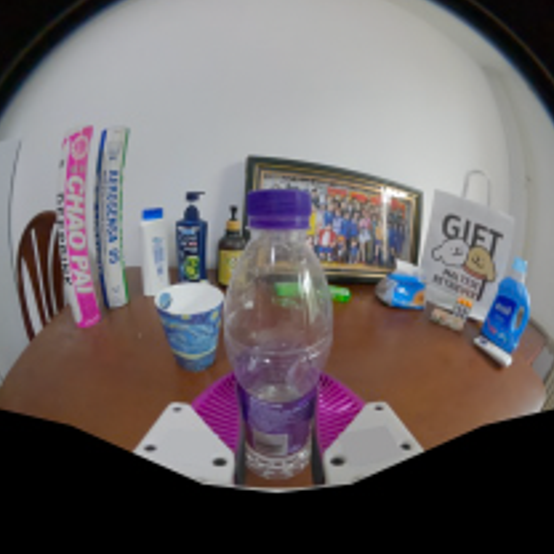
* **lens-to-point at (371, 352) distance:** 38.3 centimeters
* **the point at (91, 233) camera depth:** 60.1 centimeters
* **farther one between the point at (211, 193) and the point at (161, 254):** the point at (211, 193)
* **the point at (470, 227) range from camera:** 48.9 centimeters
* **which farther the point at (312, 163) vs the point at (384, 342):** the point at (312, 163)
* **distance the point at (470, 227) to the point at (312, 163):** 50.8 centimeters
